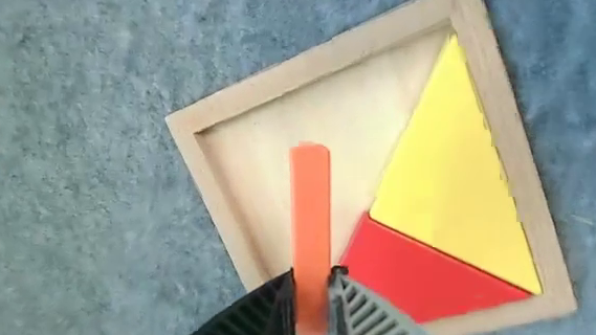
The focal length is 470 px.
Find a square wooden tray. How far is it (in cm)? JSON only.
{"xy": [347, 93], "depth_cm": 17.3}
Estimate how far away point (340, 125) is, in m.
0.177
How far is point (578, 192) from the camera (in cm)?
16.7
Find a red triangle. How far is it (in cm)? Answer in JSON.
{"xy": [425, 282], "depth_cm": 18.3}
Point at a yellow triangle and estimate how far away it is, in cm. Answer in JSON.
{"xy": [444, 195], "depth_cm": 17.0}
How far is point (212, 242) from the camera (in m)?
0.209
